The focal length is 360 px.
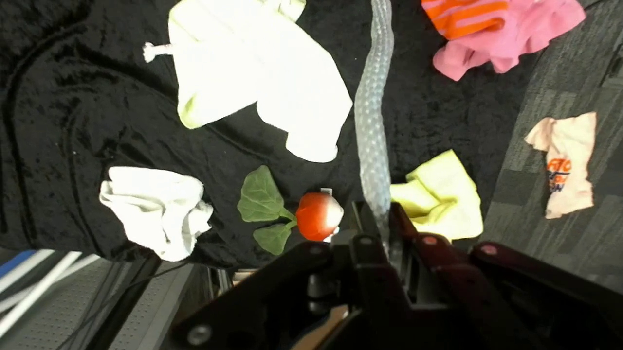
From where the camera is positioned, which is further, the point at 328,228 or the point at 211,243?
the point at 211,243

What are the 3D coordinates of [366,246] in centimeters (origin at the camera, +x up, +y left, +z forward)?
(-2.4, -1.8, 12.3)

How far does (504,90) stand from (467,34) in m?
0.139

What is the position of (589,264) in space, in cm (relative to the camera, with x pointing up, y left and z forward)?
(-40.1, -127.2, 164.4)

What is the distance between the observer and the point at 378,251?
121mm

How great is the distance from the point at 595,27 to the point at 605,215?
2.642 feet

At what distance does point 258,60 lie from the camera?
0.485 m

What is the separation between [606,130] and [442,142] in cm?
113.7

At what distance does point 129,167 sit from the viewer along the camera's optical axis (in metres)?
0.622

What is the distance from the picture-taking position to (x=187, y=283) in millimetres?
1607

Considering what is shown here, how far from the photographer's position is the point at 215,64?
0.494 m

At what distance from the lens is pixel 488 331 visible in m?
0.076

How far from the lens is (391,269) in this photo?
10.2 centimetres

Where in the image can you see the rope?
(372,121)

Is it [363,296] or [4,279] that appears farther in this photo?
[4,279]

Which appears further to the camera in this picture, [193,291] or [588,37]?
[193,291]

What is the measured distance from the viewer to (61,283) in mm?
1399

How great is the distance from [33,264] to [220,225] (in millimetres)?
1057
